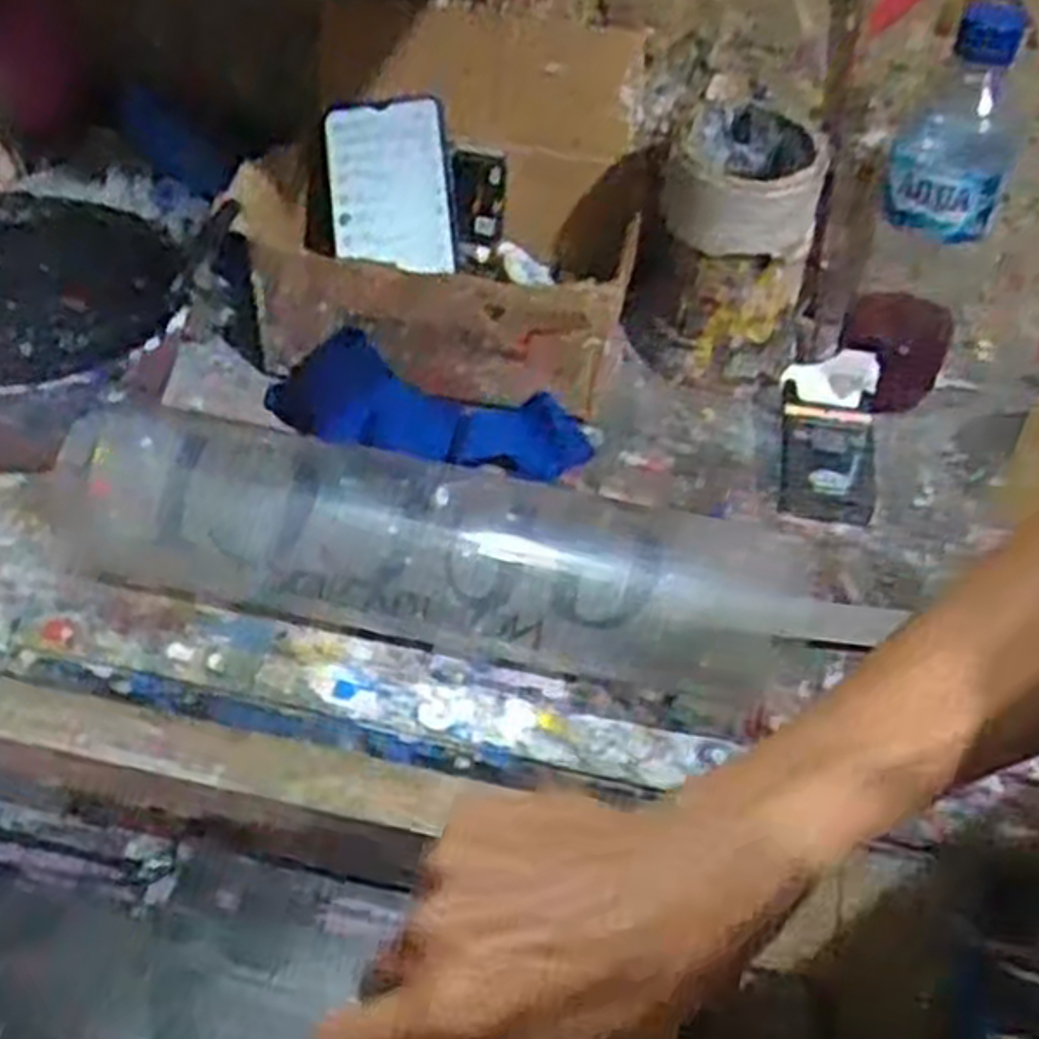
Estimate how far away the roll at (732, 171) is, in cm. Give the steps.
Edge pixels: (661, 181), (824, 181)
Actual span ≈ 9.6 cm
Apparent span = 824 - 661 = 163 px
Focal length ≈ 1230 px
Depth = focal length × actual span / apparent span = 1230 × 9.6 / 163 = 72.4 cm
